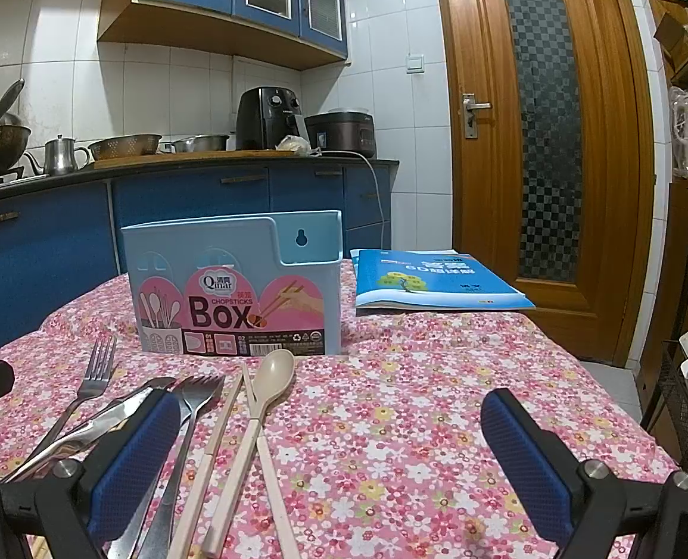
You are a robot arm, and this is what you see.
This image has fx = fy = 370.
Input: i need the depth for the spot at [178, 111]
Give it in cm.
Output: 120.0
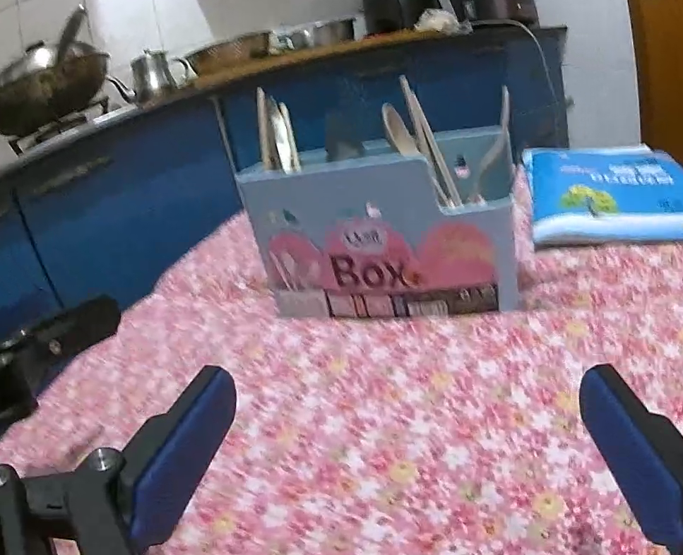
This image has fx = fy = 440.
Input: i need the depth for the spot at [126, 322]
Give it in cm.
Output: 39.9
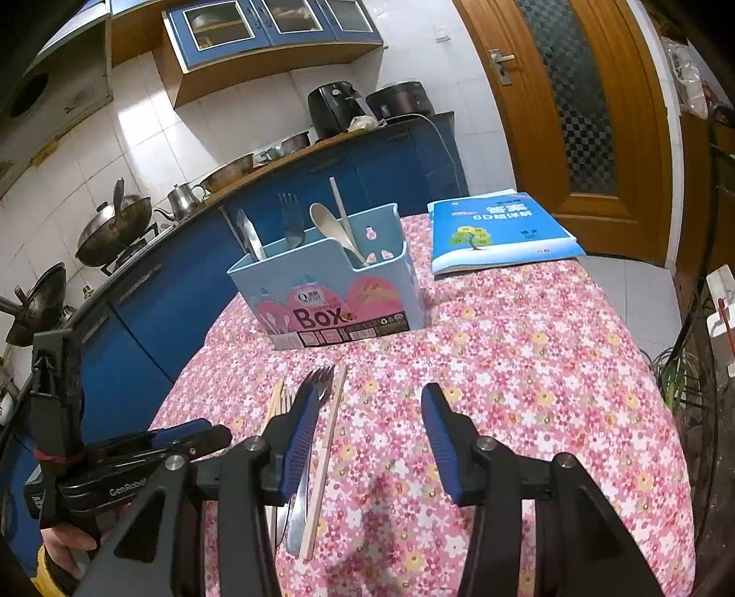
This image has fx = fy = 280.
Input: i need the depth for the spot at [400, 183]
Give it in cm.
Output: 103.7
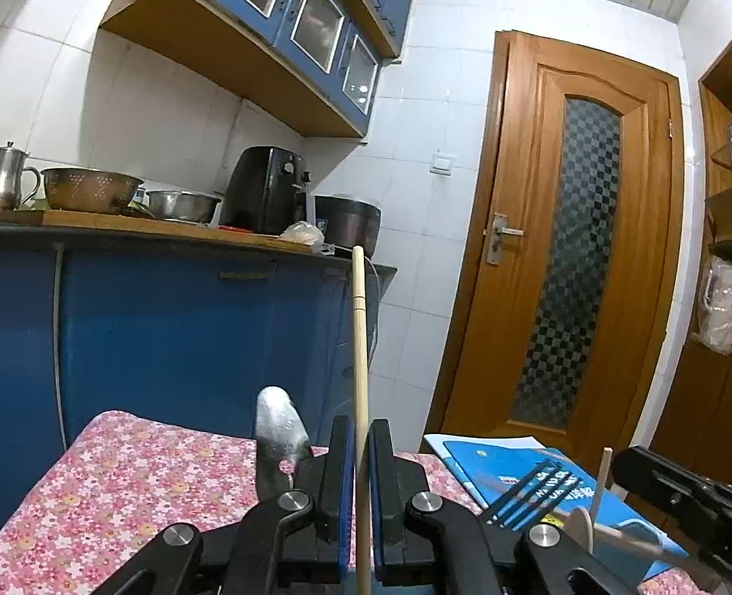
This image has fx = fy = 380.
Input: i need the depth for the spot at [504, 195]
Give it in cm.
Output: 123.3
